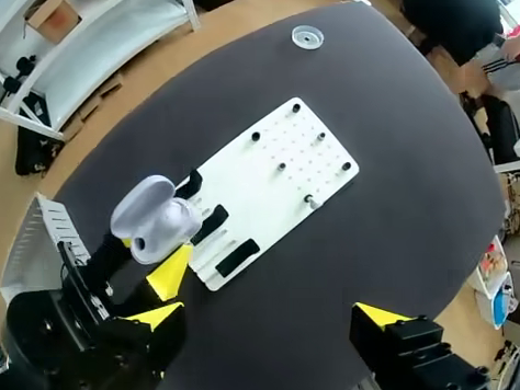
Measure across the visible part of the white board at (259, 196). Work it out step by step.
Real span ≈ 15.9 cm
Edges: (223, 148), (288, 234)
Span in pixels = √((288 - 223)² + (234 - 148)²) = 108 px
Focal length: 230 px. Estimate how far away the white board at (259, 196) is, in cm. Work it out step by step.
Depth = focal length · real span / span in pixels = 230 · 15.9 / 108 = 33.9 cm
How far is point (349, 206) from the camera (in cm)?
34.7
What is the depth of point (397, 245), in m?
0.356
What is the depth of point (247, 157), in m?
0.328
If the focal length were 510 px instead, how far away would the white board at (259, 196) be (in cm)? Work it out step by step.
Depth = focal length · real span / span in pixels = 510 · 15.9 / 108 = 75.1 cm
